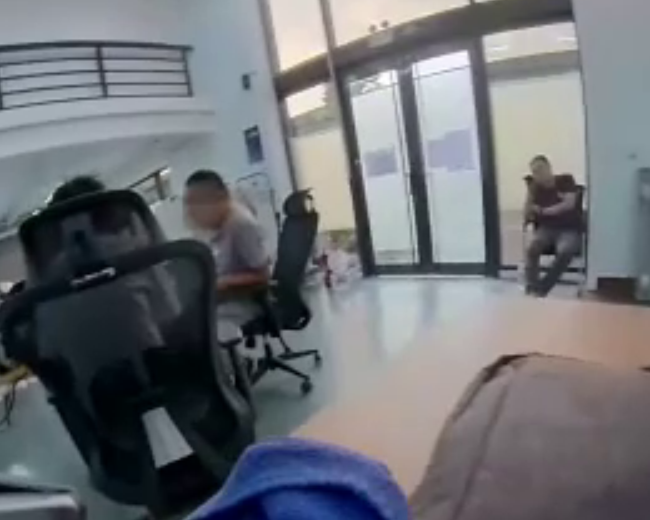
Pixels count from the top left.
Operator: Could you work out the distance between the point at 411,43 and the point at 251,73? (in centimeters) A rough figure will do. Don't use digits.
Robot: two hundred eight centimetres
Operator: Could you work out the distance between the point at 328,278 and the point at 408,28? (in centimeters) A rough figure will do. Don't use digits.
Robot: two hundred ninety-one centimetres
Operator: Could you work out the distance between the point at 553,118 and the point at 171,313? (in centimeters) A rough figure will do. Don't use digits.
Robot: three hundred seventy-nine centimetres
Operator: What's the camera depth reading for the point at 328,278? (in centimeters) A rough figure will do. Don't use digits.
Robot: four hundred fifty-nine centimetres
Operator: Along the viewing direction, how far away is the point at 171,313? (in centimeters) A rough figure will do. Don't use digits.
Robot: eighty-nine centimetres
